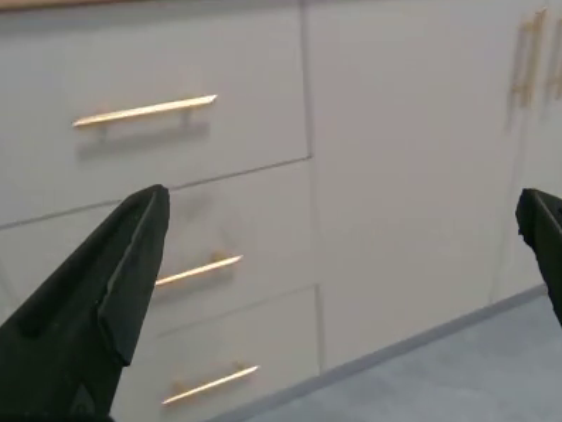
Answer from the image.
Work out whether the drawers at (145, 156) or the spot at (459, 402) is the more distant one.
The spot at (459, 402).
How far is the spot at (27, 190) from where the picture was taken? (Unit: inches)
20.3 inches.
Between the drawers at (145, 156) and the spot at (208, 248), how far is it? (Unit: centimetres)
16.0 centimetres.
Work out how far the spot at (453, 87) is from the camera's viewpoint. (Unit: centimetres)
67.3 centimetres.
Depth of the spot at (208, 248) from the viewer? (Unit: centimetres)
64.2 centimetres.
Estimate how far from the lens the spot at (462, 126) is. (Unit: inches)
28.3 inches.
